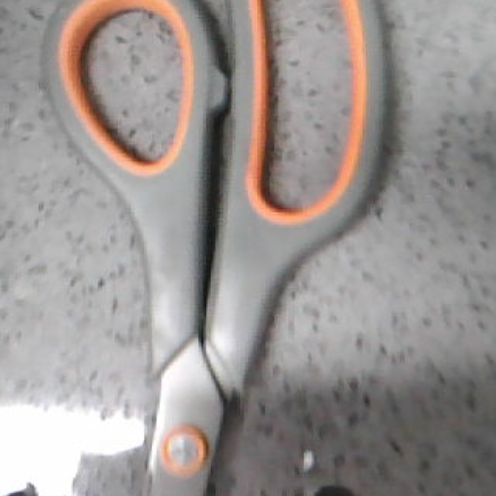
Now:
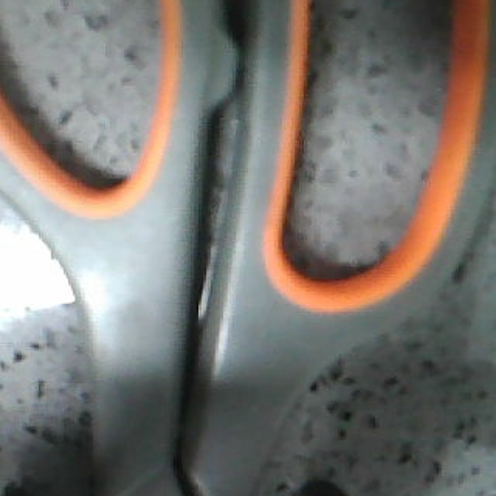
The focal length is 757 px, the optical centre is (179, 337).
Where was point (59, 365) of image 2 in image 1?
[127, 287]
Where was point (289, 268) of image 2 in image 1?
[265, 201]
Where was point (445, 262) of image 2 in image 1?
[359, 189]
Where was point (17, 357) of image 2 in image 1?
[100, 283]
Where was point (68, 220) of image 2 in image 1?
[132, 179]
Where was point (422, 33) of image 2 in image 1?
[338, 70]
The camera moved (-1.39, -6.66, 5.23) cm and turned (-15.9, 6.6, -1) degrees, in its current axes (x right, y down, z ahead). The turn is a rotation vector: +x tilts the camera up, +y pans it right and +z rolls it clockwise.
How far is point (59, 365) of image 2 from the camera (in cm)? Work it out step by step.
In image 1: (127, 287)
Lens distortion: small
With the camera's turn undone = (127, 287) rotated by (15.9, -6.6, 1) degrees = (35, 62)
Shift in y = 62 - 365 = -303 px
Pixels from centre = 62 - 337 = -275 px
Depth = (focal length * move down - pixels from centre * move ahead) / shift = (757 * (-6.66) - (-275) * 5.23) / (-303) = (-5041.62 - (-1438.25)) / (-303) = -3603.37 / (-303) = 11.9 cm
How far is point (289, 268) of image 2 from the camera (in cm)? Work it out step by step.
In image 1: (265, 201)
Lens distortion: small
With the camera's turn undone = (265, 201) rotated by (15.9, -6.6, 1) degrees = (185, -31)
Shift in y = -31 - 268 = -299 px
Pixels from centre = -31 - 337 = -368 px
Depth = (focal length * move down - pixels from centre * move ahead) / shift = (757 * (-6.66) - (-368) * 5.23) / (-299) = (-5041.62 - (-1924.64)) / (-299) = -3116.98 / (-299) = 10.4 cm
